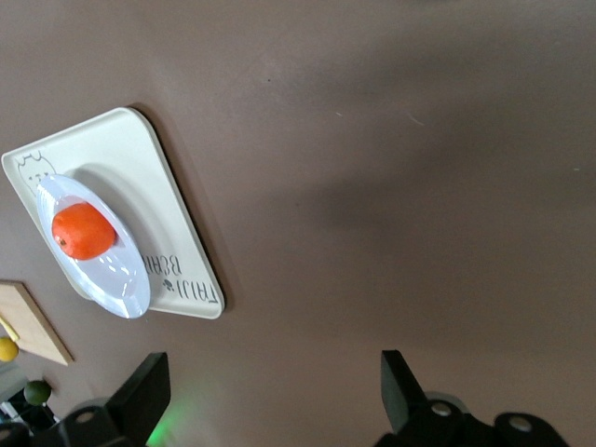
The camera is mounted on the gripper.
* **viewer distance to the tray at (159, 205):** 16.6 inches
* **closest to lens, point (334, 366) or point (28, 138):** point (334, 366)
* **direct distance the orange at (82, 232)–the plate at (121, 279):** 5.3 inches
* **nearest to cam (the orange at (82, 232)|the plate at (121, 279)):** the orange
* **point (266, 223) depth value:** 13.9 inches
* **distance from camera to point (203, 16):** 11.3 inches
